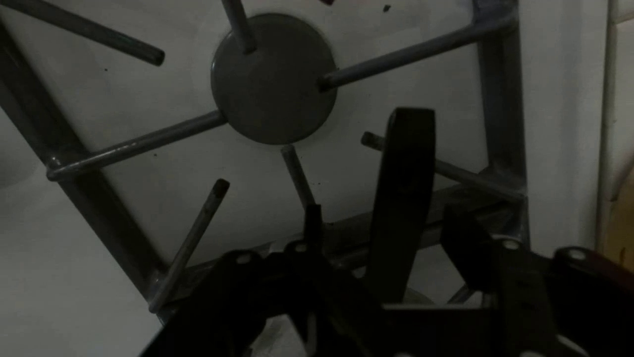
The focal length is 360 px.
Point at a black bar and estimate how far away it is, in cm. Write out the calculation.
Location: (406, 198)
Opposite edges: (374, 200), (429, 209)
Span in the image = √((429 − 374)² + (209 − 200)²) = 56 px
Physical span ≈ 2.3 cm
Distance from the camera = focal length × physical span / span in the image = 360 × 2.3 / 56 = 14.8 cm
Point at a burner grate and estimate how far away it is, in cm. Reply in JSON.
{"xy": [139, 142], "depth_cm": 18.3}
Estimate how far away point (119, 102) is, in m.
0.20
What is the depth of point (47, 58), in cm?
19.1
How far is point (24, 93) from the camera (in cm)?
18.7
